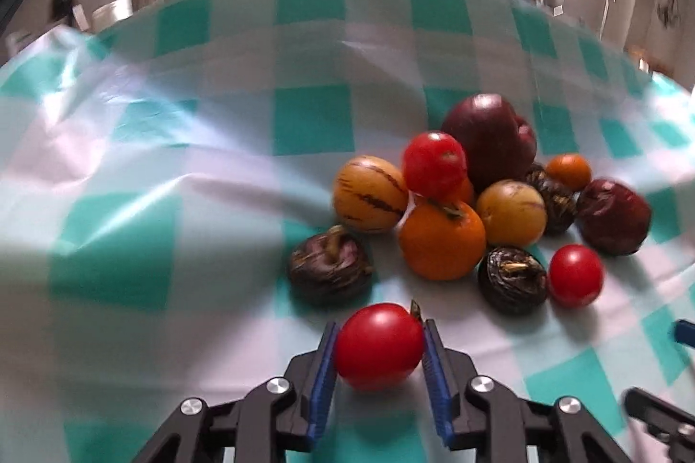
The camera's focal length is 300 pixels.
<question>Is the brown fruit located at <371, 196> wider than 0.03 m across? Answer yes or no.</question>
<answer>Yes.</answer>
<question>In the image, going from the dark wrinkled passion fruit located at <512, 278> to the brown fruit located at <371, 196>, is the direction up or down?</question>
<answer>up</answer>
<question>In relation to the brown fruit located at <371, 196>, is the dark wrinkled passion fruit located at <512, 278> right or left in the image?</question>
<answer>right</answer>
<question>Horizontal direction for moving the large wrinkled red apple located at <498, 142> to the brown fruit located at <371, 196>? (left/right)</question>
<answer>left</answer>
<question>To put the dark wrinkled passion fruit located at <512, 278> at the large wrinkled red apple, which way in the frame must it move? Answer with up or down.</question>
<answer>up</answer>
